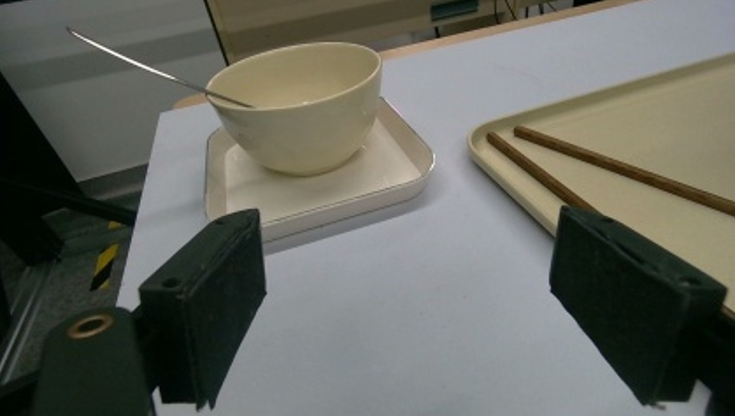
**Question:** Compare the depth of the point at <669, 341> and the point at <60, 44>; which is closer to the camera?
a) the point at <669, 341>
b) the point at <60, 44>
**Answer:** a

**Question:** Where along the depth axis is the point at <65, 106>, counting from the camera?
a) 1.221 m
b) 2.373 m
**Answer:** a

**Question:** I want to know how far the point at <256, 169> is from the point at <65, 106>.
a) 1.327 m
b) 2.721 m
**Answer:** a

**Question:** i need the depth for the point at <360, 394>
a) 0.105 m
b) 0.155 m
**Answer:** b

**Question:** What depth would a depth sensor at the camera report for the point at <114, 297>?
a) 3.373 m
b) 1.881 m
c) 1.049 m
**Answer:** c

